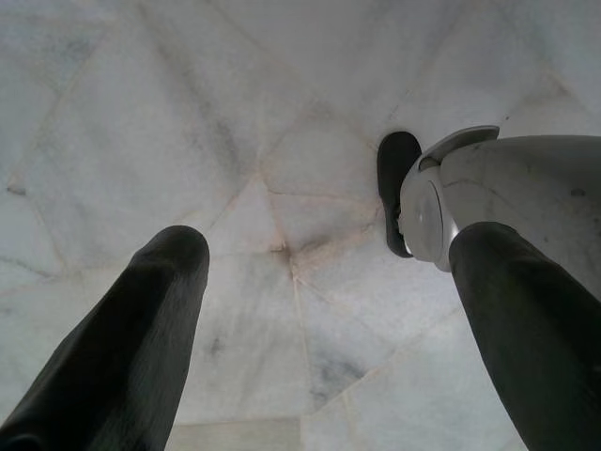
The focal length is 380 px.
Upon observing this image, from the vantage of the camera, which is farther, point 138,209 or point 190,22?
point 138,209

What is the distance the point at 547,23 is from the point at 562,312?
61.8cm

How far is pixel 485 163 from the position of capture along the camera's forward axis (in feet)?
0.637

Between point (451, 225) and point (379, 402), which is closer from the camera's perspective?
point (451, 225)

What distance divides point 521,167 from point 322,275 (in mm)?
456

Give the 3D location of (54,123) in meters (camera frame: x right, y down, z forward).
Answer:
(-0.377, -0.153, 0.579)

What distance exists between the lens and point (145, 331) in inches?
2.50

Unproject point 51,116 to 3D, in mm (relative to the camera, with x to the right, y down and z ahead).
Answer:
(-381, -164, 577)

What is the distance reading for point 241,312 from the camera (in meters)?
0.623

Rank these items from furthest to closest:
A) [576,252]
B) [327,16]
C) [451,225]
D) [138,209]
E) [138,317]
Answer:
[138,209] → [327,16] → [451,225] → [576,252] → [138,317]

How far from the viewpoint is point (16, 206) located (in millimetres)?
608

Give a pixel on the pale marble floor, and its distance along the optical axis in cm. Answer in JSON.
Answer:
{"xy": [141, 112], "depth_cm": 57.1}

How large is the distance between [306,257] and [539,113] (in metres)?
0.398

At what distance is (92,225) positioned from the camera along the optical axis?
2.002 ft

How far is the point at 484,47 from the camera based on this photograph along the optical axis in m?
0.533

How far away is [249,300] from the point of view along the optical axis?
0.619 meters

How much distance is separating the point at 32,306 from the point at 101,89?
0.380 m

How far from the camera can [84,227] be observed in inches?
24.07
